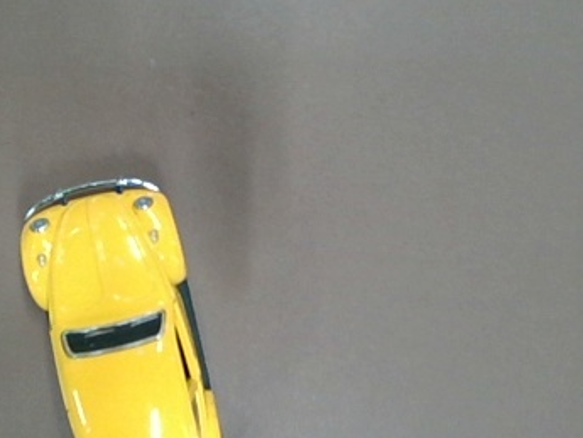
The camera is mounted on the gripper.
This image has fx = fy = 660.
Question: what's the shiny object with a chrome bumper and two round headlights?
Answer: It's a toy car.

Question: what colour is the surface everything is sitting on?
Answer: Brownish grey

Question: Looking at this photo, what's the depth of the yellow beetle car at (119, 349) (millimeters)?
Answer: 174

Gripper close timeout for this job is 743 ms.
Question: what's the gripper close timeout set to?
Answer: 743 ms

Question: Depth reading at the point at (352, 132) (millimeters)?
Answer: 211

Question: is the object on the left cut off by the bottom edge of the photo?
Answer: Yes, its lower end runs out of the frame.

